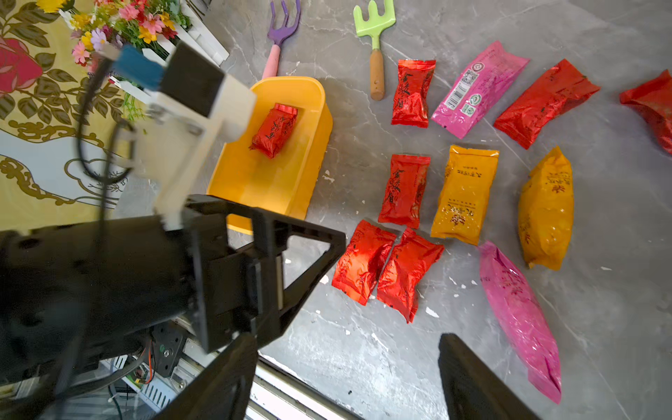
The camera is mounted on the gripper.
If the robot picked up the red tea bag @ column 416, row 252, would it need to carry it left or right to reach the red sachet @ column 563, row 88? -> right
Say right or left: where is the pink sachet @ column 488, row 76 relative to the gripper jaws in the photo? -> right
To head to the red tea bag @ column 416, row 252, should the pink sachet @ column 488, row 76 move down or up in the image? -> down
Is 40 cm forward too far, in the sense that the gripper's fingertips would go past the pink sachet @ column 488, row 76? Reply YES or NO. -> YES
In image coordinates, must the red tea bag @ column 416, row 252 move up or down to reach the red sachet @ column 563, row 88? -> up
